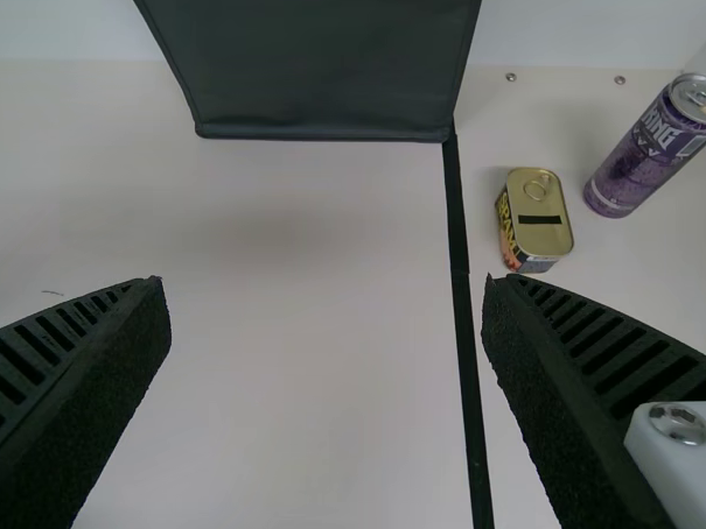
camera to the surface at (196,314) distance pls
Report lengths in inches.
about 17.8 inches
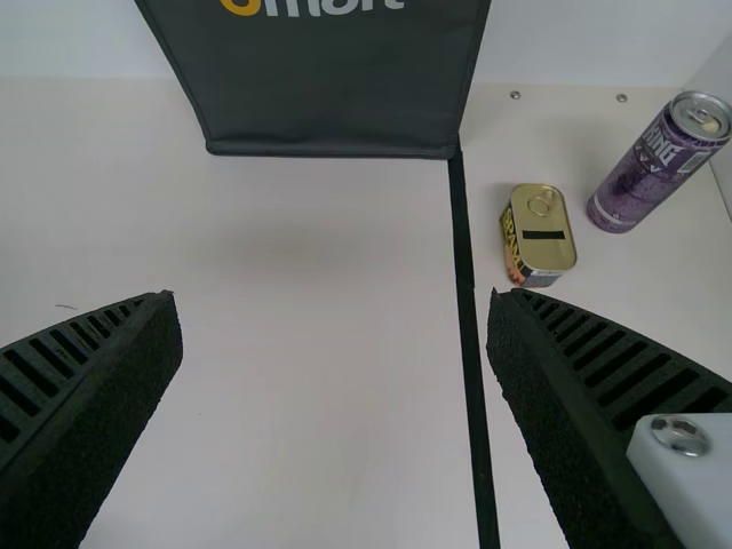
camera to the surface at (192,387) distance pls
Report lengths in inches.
about 16.7 inches
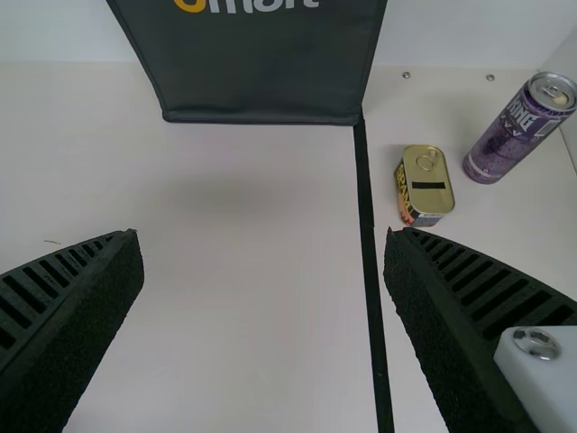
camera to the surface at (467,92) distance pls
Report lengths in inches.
about 22.6 inches
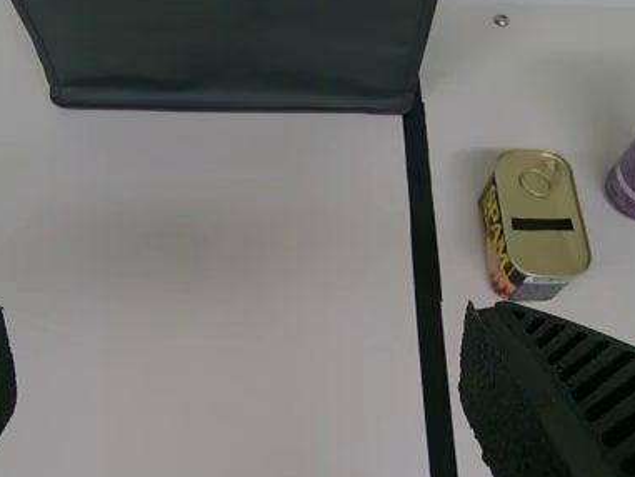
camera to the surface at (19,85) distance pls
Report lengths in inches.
about 21.4 inches
